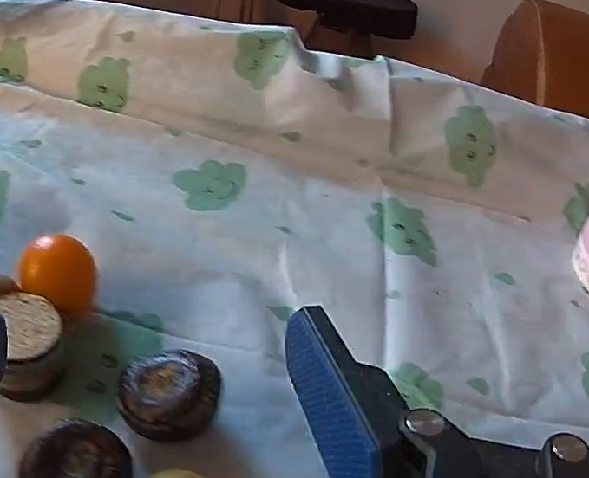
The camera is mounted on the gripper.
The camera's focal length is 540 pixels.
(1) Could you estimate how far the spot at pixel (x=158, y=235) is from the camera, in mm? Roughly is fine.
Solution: 273
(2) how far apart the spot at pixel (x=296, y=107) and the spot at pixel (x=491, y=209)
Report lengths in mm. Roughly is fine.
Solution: 163
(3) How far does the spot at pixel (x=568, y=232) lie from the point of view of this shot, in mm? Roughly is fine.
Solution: 376
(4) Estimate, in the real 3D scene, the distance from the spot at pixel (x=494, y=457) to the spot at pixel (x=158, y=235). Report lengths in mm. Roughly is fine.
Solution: 222
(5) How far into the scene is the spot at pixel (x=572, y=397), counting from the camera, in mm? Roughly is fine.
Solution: 247
